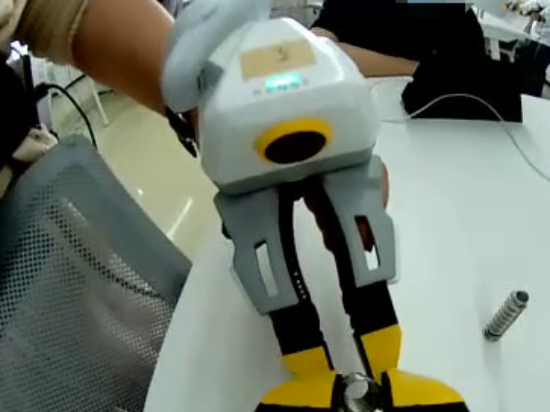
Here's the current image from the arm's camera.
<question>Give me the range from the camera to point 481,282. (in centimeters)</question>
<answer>It's about 23.1 cm away.</answer>
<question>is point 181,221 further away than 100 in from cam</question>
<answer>No.</answer>
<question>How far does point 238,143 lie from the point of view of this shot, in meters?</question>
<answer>Maybe 0.108 m.</answer>
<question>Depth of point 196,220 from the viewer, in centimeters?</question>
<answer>155.3 cm.</answer>
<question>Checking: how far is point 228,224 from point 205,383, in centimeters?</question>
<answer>Best guess: 13.7 cm.</answer>
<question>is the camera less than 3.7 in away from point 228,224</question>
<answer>No.</answer>
